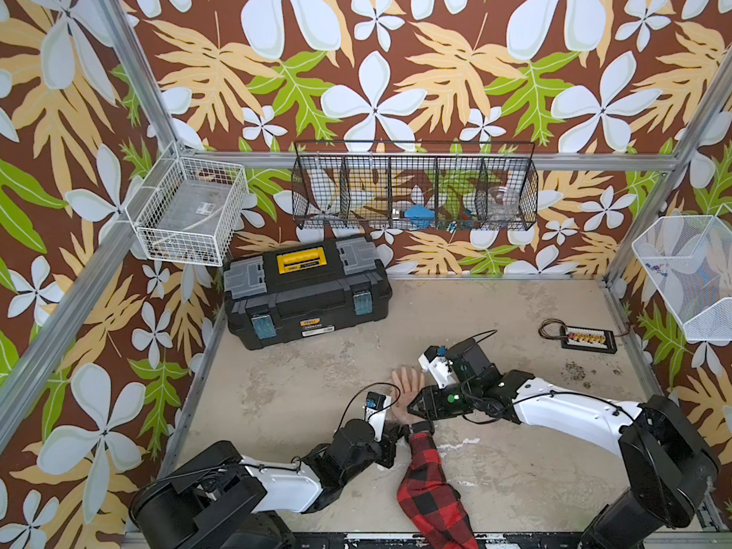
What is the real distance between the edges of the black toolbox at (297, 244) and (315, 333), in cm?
24.4
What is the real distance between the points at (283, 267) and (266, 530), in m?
0.61
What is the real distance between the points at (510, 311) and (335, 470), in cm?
69.4
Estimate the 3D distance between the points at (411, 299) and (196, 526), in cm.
84.1
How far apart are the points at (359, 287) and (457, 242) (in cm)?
35.1
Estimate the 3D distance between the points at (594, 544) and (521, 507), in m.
0.18
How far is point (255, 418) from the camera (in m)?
0.94
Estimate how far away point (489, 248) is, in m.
1.19
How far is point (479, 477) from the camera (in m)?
0.86
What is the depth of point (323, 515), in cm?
81.2
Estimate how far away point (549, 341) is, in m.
1.08
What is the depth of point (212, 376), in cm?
102.0
